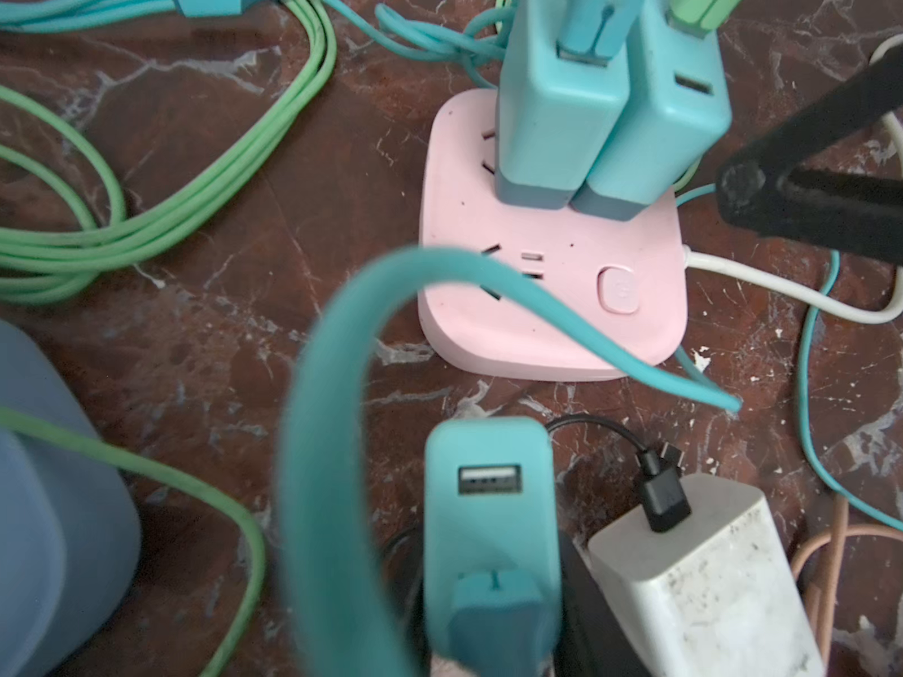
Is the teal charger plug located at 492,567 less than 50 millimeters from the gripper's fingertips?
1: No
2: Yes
2
